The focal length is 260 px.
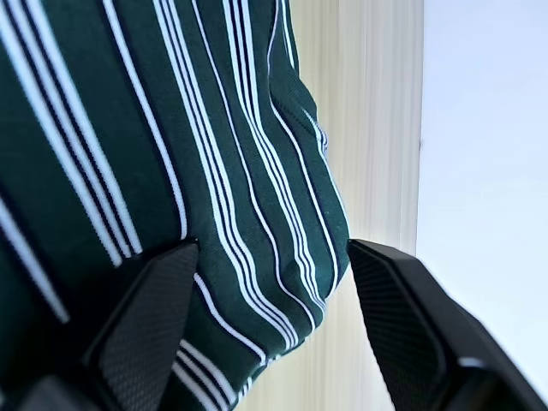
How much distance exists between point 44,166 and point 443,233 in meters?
0.640

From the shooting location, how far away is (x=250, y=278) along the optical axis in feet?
0.394

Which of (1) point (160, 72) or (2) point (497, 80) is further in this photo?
(2) point (497, 80)

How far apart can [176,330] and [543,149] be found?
644 mm

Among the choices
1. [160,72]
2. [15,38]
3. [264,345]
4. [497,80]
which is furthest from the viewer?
[497,80]

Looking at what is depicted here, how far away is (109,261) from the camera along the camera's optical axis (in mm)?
77

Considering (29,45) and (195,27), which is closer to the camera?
(29,45)

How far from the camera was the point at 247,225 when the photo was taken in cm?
12.0

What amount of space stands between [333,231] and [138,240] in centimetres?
12.6

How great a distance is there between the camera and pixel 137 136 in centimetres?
8.1

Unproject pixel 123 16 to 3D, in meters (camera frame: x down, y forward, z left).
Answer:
(-0.059, 0.075, 0.044)

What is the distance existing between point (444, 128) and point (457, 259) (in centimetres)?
27.5

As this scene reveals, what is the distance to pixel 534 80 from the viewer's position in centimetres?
45.3

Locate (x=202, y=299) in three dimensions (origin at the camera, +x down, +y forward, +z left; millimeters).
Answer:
(31, 102, 28)

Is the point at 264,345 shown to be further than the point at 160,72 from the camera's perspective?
Yes

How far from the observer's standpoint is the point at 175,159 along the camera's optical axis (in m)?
0.091

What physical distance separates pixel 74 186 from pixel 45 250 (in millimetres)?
17

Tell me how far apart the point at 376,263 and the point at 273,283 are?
0.222ft

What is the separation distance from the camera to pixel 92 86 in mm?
70

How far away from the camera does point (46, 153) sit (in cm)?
6.3

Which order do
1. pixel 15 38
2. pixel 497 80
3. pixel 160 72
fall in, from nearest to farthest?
pixel 15 38, pixel 160 72, pixel 497 80

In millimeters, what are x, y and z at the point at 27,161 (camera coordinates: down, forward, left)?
(-14, 60, 57)

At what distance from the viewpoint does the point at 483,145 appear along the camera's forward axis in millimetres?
505
